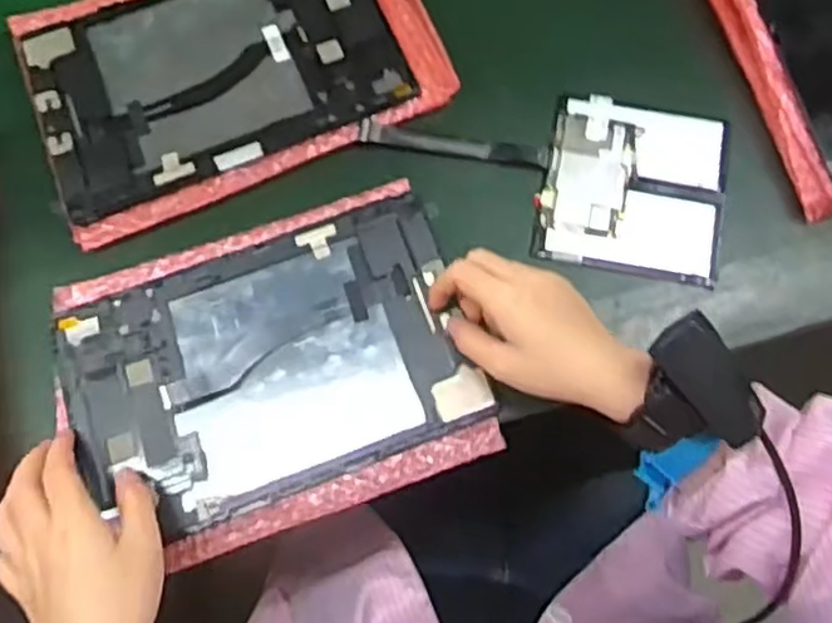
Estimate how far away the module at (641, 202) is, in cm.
55.9
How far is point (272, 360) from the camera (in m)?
0.49
